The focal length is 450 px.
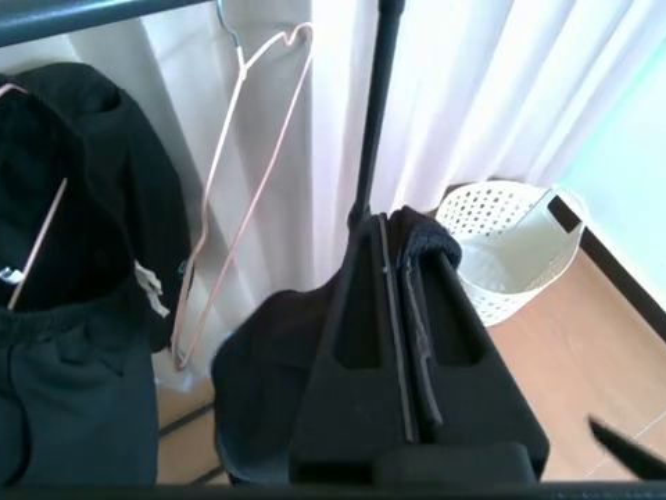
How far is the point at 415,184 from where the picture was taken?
3.750 feet

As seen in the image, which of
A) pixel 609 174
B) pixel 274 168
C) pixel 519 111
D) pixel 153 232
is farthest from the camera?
pixel 609 174

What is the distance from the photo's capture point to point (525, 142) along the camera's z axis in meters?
1.247

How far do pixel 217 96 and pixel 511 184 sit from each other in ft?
3.154

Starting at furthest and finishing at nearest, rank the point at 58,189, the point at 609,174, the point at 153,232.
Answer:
the point at 609,174
the point at 153,232
the point at 58,189

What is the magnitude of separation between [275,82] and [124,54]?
0.690 ft

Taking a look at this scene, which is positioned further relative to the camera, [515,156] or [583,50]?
[515,156]

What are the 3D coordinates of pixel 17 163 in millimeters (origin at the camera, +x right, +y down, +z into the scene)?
(-262, -72, 390)

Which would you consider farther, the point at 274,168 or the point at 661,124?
the point at 661,124

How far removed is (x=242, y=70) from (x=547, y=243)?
108.3cm

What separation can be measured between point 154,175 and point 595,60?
1061mm

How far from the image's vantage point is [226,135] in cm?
74.4

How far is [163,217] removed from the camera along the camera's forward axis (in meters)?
0.651

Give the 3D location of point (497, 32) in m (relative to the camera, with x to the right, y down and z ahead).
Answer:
(0.305, -0.401, 0.815)

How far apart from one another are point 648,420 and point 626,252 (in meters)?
0.522

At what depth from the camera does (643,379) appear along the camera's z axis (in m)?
1.338

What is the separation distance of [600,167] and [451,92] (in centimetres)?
82.6

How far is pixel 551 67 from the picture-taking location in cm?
101.2

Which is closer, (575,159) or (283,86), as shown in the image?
(283,86)

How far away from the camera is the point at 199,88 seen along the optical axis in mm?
635

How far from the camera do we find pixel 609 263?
1.500m

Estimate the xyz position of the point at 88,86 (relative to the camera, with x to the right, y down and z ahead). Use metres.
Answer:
(-0.261, -0.175, 0.498)

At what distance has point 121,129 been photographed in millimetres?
536
